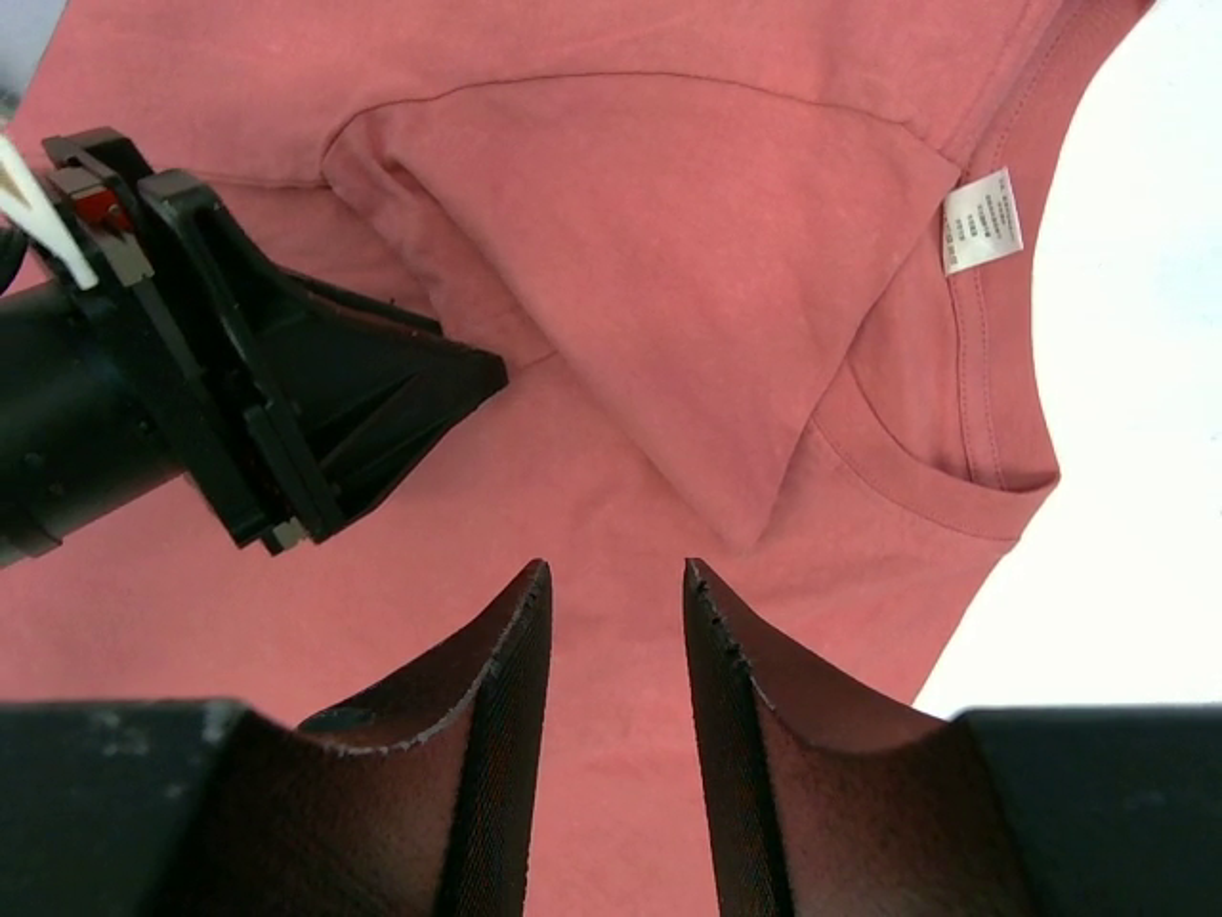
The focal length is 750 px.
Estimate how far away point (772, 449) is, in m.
0.269
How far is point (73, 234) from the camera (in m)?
0.152
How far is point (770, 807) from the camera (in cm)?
6.3
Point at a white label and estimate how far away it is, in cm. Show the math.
Pixel: (982, 234)
Opposite edges: (964, 185), (989, 260)
Span in the image = √((989 - 964)² + (260 - 185)²) = 79 px
Actual span ≈ 2.5 cm
Distance from the camera = focal length × actual span / span in the image = 750 × 2.5 / 79 = 23.7 cm
